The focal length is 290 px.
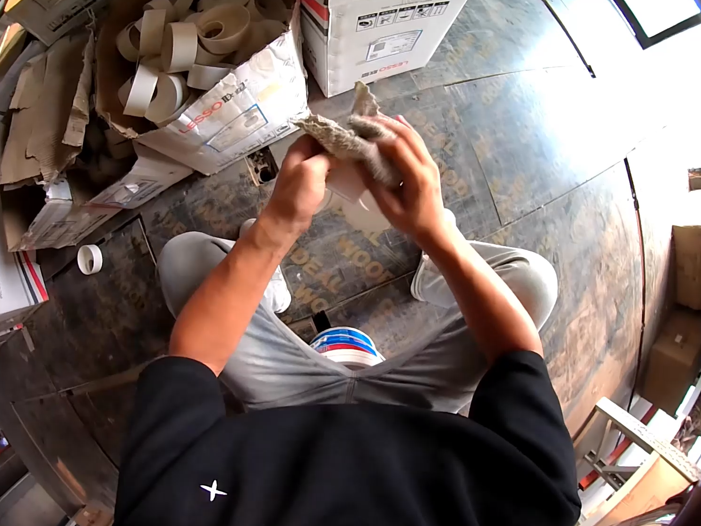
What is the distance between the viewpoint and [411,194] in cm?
30.1

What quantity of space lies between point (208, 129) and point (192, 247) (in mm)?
297

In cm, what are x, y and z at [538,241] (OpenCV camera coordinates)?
(66.9, -6.8, 86.5)

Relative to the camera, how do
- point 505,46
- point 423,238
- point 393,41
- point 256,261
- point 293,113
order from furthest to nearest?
point 505,46 → point 293,113 → point 393,41 → point 423,238 → point 256,261

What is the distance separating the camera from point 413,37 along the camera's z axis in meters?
0.54

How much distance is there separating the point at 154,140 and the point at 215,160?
0.778 ft

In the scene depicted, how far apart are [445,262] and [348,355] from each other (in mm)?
359

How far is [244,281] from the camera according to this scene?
301 mm

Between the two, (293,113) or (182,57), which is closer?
(182,57)

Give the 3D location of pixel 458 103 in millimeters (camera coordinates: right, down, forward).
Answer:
(356, -500, 781)

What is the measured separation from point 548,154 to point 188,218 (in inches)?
49.17

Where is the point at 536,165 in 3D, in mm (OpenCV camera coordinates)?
(666, -328, 825)

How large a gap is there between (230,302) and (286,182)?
0.476 feet

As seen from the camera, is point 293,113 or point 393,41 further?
point 293,113

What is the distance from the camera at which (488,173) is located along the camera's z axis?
0.82 m

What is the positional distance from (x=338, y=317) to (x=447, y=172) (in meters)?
0.55

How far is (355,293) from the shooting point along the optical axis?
33.19 inches

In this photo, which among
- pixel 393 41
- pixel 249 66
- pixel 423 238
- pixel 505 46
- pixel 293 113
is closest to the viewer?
pixel 423 238

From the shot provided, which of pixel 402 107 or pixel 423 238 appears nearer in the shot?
pixel 423 238

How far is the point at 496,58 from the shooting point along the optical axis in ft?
2.51

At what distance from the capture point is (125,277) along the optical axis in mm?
771

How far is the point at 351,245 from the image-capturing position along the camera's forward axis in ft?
2.73

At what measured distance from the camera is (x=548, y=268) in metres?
0.38
